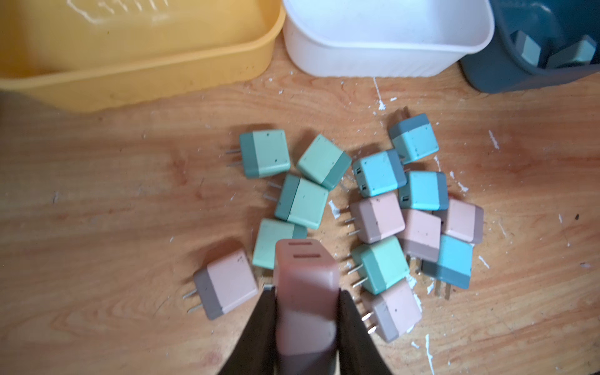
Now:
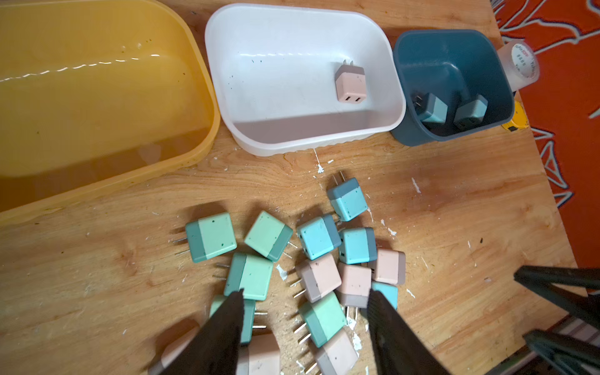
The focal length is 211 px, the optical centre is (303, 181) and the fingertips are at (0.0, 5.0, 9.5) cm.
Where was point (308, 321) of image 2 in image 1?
[365, 262]
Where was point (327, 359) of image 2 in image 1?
[385, 309]
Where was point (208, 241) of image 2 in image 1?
[262, 154]
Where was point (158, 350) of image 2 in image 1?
[203, 264]
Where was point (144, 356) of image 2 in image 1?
[189, 268]
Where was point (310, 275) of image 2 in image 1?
[369, 211]
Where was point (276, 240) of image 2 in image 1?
[333, 166]
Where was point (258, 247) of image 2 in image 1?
[313, 172]
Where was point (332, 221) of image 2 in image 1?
[397, 156]
